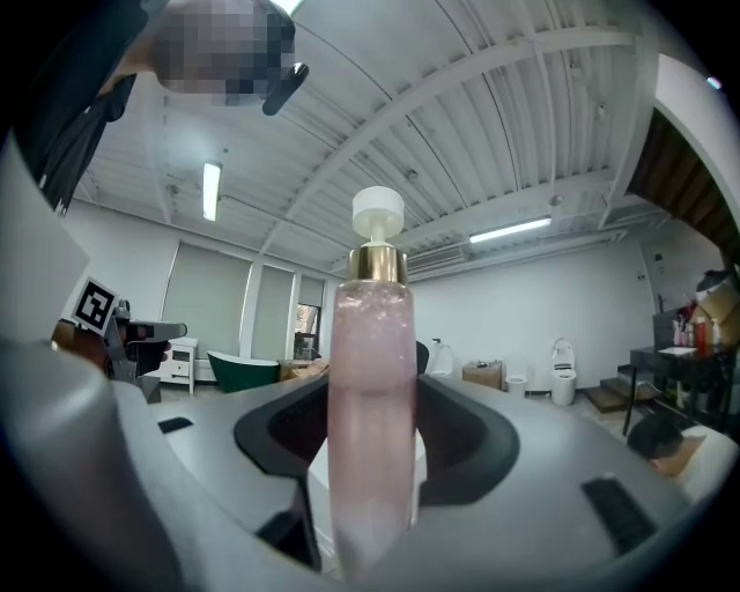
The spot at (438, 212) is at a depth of 229.9 centimeters.
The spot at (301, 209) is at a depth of 230.1 centimeters.
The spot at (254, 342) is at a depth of 305.7 centimeters.
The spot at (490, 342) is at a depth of 293.7 centimeters.
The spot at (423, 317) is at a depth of 404.9 centimeters.
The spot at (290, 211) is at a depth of 204.7 centimeters.
